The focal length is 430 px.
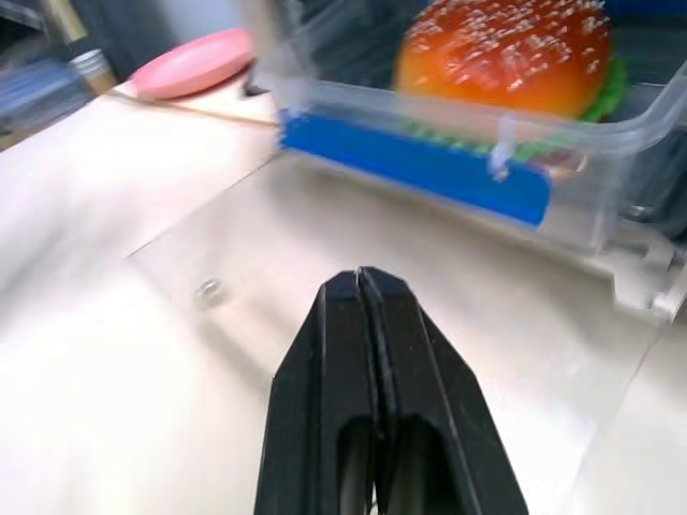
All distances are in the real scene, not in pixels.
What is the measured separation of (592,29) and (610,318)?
0.121 m

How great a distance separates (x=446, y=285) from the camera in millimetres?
214

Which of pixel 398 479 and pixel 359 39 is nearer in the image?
pixel 398 479

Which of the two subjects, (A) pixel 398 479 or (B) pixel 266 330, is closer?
(A) pixel 398 479

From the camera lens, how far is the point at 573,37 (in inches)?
6.80

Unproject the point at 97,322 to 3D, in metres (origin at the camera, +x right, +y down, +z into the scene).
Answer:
(-0.151, 0.043, 0.267)

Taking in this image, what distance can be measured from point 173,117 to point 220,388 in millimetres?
404

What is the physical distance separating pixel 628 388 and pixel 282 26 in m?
0.257

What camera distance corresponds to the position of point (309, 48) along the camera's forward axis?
0.273 metres

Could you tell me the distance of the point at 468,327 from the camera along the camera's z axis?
0.195 m

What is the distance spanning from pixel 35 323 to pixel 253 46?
233mm

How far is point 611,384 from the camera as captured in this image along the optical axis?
0.160 m

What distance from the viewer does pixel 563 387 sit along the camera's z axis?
6.46 inches

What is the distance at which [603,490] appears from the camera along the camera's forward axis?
136 mm

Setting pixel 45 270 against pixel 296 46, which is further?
pixel 45 270

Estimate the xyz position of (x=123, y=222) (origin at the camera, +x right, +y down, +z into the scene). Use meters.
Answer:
(-0.178, -0.027, 0.354)

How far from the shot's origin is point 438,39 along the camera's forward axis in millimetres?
191

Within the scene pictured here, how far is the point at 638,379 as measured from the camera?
0.159 m

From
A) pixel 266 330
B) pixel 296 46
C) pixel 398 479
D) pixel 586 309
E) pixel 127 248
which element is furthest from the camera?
pixel 127 248

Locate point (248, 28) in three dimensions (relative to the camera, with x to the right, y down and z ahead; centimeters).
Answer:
(-5.3, -13.4, 25.1)

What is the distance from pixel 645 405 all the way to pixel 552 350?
0.117 ft

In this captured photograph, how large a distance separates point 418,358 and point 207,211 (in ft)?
0.962

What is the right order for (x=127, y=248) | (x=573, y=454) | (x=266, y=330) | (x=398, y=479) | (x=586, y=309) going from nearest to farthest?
(x=398, y=479) → (x=573, y=454) → (x=586, y=309) → (x=266, y=330) → (x=127, y=248)
